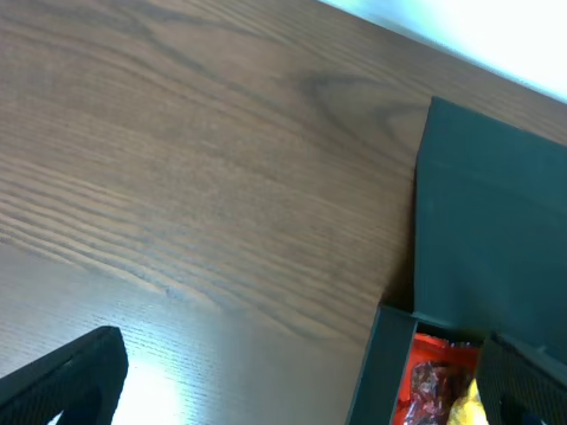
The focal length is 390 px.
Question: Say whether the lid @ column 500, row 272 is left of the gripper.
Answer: no

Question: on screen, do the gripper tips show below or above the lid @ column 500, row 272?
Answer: below

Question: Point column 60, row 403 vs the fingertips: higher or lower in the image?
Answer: lower

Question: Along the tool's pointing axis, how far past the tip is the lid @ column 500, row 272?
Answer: 24.0 centimeters

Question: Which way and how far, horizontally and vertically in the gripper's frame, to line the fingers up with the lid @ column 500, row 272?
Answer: right 19.6 centimeters / down 14.5 centimeters

